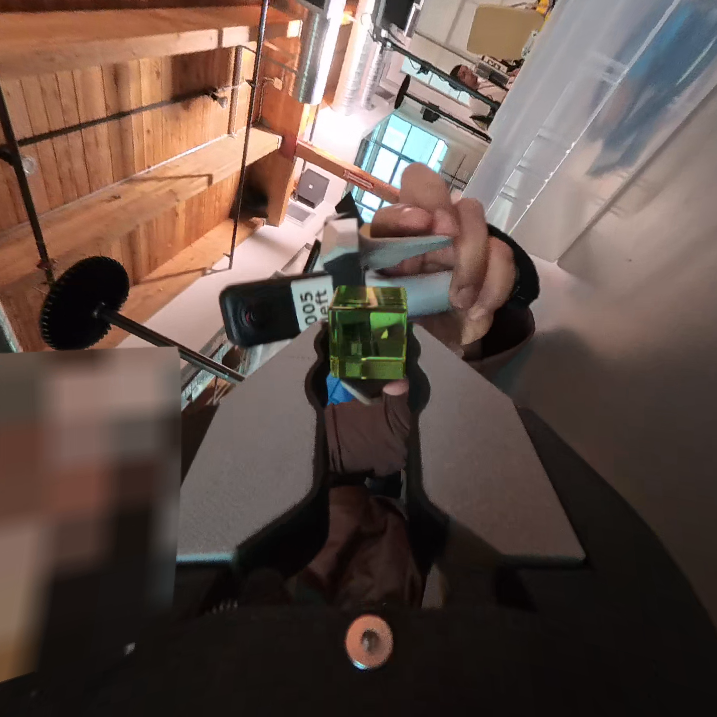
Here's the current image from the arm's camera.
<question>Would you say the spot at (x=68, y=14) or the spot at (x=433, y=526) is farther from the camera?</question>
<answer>the spot at (x=68, y=14)</answer>
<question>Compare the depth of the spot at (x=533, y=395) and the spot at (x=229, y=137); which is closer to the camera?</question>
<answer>the spot at (x=533, y=395)</answer>
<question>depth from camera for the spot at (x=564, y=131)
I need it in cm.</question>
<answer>27.8 cm</answer>
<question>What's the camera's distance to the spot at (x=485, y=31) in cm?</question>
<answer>149.2 cm</answer>
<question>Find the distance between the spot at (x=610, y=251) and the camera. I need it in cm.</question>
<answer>26.6 cm</answer>
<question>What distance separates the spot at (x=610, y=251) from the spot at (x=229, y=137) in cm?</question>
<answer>539.6 cm</answer>
